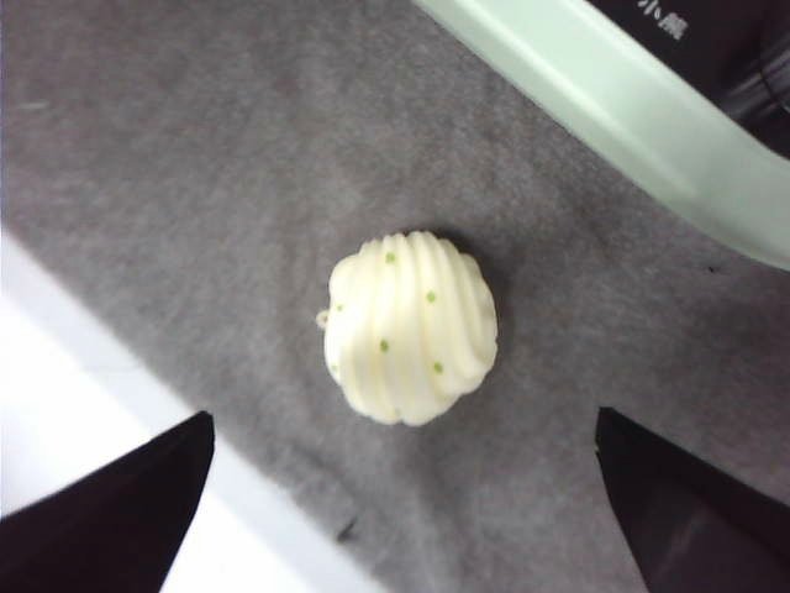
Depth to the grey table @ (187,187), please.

About 19 cm.

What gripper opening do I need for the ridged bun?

About 5 cm.

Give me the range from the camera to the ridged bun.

About 16 cm.

